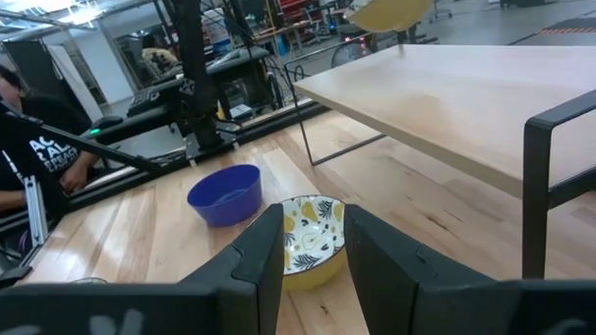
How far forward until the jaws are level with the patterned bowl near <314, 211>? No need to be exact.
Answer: Roughly 23 cm ahead of the tips.
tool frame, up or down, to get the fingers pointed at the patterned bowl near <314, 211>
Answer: Shift down.
